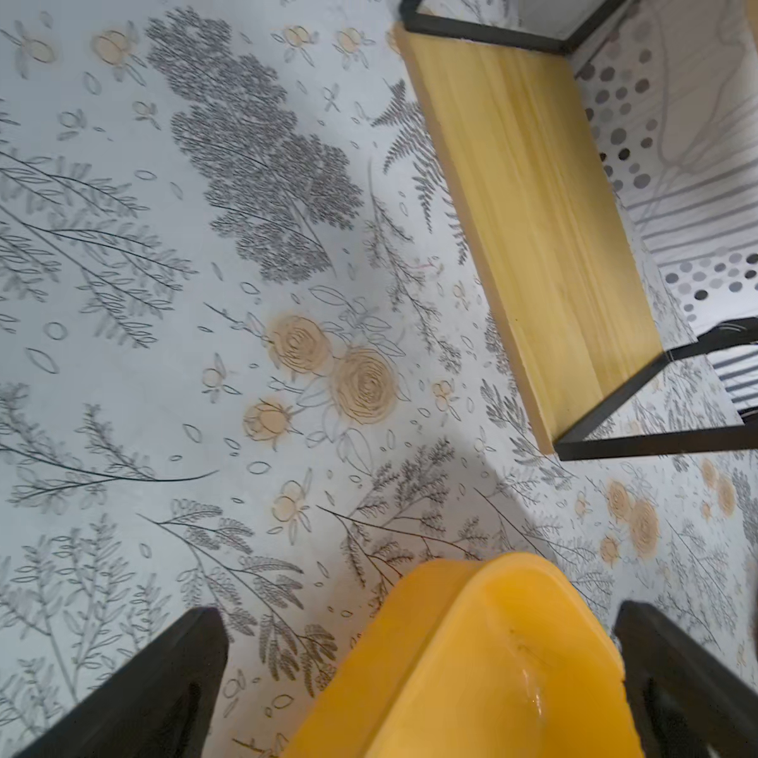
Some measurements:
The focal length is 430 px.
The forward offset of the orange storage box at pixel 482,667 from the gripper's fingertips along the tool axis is 84mm.
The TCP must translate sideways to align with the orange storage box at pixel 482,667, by 40mm to the right.
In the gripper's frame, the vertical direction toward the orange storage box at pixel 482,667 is down.
